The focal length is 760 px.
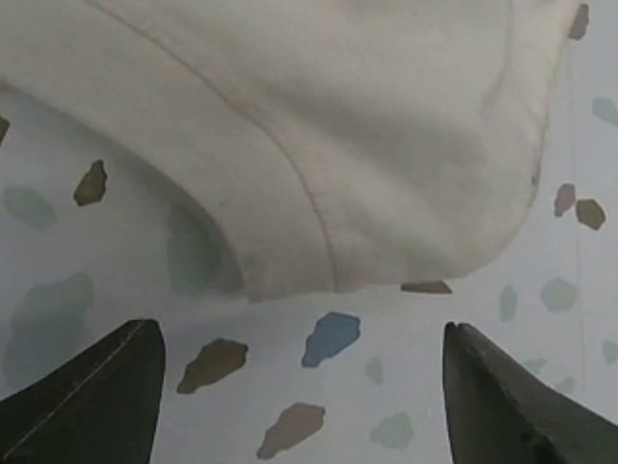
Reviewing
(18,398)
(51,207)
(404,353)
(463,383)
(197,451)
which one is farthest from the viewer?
(404,353)

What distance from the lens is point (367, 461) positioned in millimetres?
216

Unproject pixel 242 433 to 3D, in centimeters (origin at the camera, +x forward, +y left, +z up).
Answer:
(19.6, 1.7, -5.1)

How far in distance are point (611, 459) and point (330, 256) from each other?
0.297ft

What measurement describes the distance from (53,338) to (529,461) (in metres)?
0.117

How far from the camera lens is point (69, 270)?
0.548ft

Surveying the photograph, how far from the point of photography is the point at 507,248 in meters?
0.219

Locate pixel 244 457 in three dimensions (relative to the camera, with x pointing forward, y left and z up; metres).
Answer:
(0.198, 0.016, -0.058)

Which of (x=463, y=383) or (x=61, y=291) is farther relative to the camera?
(x=61, y=291)

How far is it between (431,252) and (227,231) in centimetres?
4.7

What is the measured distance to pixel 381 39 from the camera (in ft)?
0.465

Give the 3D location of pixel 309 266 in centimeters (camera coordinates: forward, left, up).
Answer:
(16.8, 0.0, -0.7)

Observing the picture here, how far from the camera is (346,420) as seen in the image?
0.209 m

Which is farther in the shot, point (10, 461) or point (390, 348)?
point (390, 348)

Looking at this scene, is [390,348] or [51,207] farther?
[390,348]

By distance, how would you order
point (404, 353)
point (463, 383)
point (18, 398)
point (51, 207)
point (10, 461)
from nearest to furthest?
point (10, 461), point (18, 398), point (463, 383), point (51, 207), point (404, 353)

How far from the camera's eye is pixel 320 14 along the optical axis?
0.137 m

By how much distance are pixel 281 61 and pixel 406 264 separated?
59 mm

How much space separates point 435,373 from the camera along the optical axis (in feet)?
0.716

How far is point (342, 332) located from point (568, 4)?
10.3 centimetres

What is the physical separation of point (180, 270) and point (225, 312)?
1.6 centimetres

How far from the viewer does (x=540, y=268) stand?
0.742ft

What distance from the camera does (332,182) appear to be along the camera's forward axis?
154mm
